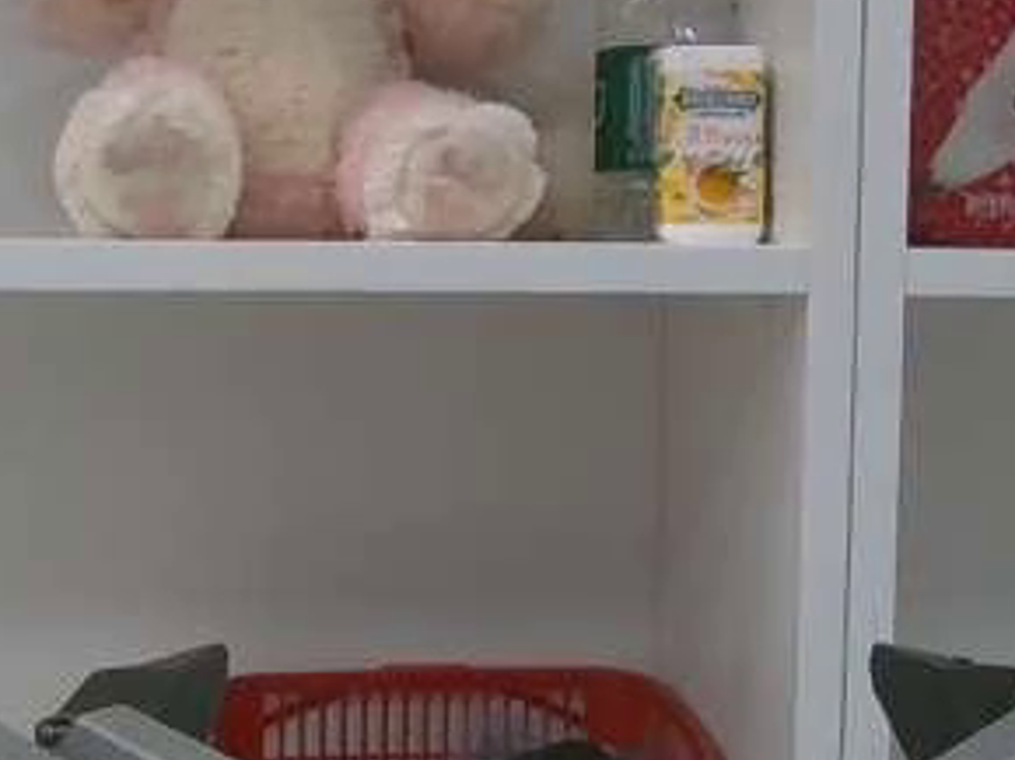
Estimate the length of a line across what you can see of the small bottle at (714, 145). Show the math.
Physical size ≈ 4.4 cm
Edges: (656, 145), (768, 145)
Size in pixels = 768 − 656 = 112 px
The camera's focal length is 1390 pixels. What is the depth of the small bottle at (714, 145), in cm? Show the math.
Depth = focal length × physical size ÷ size in pixels = 1390 × 4.4 ÷ 112 = 54.6 cm
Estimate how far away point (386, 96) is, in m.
0.58
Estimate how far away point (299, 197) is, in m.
0.59
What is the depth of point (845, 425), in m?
0.52
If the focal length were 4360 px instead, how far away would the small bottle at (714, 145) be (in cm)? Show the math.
Depth = focal length × physical size ÷ size in pixels = 4360 × 4.4 ÷ 112 = 171.3 cm
